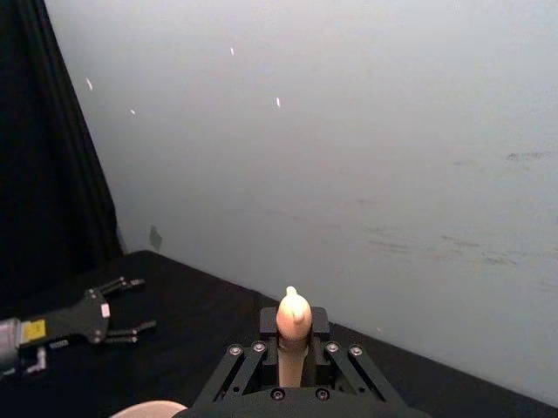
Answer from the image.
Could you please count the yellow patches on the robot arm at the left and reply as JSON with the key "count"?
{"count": 1}

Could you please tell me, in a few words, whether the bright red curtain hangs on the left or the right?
On the left, but it's black.

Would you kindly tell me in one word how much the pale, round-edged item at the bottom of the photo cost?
Unknown

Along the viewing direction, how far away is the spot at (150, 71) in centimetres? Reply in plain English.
The spot at (150, 71) appears at a camera distance of 67.8 cm.

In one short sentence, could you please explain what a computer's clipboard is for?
It temporarily holds copied or cut data so it can be pasted elsewhere.

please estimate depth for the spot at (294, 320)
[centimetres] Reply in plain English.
In this image, the depth of the spot at (294, 320) is roughly 14.2 cm.

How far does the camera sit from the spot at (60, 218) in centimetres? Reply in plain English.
Relative to the camera, the spot at (60, 218) sits at a depth of 95.1 cm.

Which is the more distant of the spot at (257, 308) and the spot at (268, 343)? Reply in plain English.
Looking at the spot at (257, 308) and the spot at (268, 343), the one further back is the spot at (257, 308).

